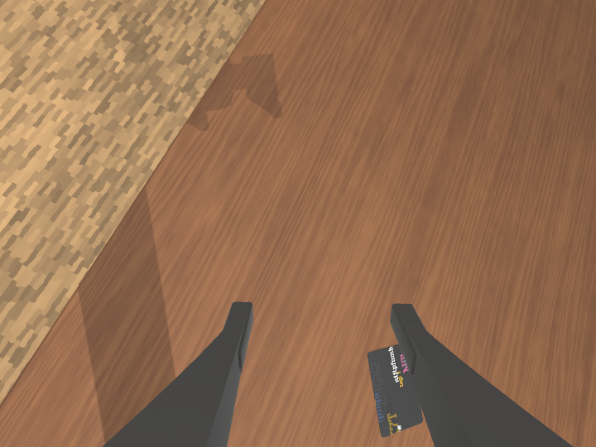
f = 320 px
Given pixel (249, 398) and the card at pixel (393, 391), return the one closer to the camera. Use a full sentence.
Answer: Comparing how far pixel (249, 398) and the card at pixel (393, 391) are from the camera, the nearer is pixel (249, 398).
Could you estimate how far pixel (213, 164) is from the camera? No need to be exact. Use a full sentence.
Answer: The estimated depth of pixel (213, 164) from the camera is 322 mm.
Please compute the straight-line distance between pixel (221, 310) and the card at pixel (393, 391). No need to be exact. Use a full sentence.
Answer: The straight-line distance between pixel (221, 310) and the card at pixel (393, 391) is 205 mm.
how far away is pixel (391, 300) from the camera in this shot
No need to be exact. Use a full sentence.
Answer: The camera sees pixel (391, 300) at a depth of 362 mm.
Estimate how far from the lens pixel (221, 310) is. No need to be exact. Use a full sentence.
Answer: The camera is separated from pixel (221, 310) by 302 mm.
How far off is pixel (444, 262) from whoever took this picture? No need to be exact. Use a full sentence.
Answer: The photo places pixel (444, 262) at a depth of 394 mm.
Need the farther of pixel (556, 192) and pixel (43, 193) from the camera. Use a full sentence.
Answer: Looking at pixel (556, 192) and pixel (43, 193), the one further back is pixel (43, 193).
